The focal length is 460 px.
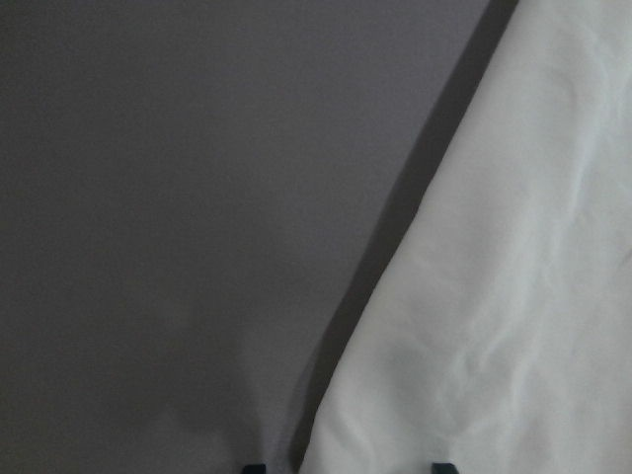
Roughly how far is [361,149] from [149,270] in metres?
0.083

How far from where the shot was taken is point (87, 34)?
0.148 metres

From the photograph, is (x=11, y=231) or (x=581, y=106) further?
(x=581, y=106)

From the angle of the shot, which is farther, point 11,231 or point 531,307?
point 531,307

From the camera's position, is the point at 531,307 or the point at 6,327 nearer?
the point at 6,327

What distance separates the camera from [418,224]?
160 millimetres

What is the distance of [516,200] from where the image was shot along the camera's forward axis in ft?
0.527

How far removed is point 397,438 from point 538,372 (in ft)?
0.181

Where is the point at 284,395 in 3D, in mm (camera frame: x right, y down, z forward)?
(-11, 53, 157)

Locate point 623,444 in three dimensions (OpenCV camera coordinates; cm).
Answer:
(11.2, 7.5, 16.7)

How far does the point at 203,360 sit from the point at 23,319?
5.7cm

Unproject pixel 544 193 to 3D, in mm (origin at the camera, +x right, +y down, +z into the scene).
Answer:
(81, -17, 163)

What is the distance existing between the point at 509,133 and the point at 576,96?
0.030 m

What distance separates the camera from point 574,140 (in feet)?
0.542

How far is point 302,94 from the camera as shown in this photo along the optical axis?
160mm

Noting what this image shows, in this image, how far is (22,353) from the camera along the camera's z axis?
0.143m

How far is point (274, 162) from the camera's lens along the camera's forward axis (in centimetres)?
15.8

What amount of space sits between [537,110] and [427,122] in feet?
0.126

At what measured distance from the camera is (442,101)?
0.170 metres

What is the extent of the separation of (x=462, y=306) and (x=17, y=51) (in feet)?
0.544

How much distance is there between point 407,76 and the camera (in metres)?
0.168
